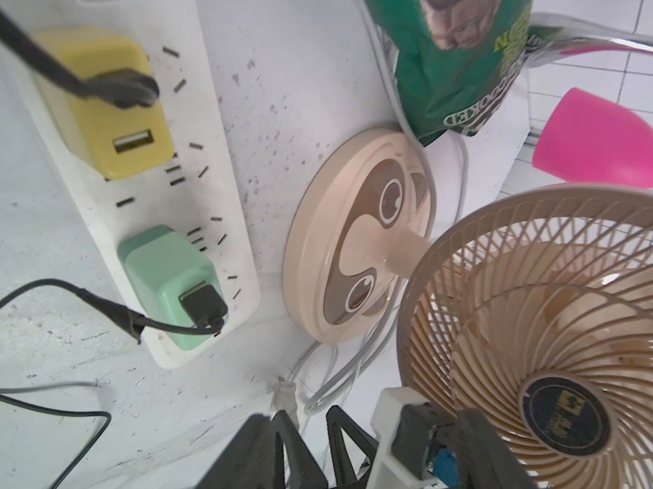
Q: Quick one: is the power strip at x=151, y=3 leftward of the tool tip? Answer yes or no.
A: Yes.
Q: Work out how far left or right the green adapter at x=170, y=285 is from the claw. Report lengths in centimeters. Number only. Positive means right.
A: -7.8
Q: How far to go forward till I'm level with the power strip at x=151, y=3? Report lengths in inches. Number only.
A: 5.1
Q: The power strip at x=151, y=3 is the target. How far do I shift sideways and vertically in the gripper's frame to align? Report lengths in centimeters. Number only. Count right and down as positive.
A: [-8.9, -9.8]
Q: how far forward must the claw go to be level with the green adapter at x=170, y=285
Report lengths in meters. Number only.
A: 0.070
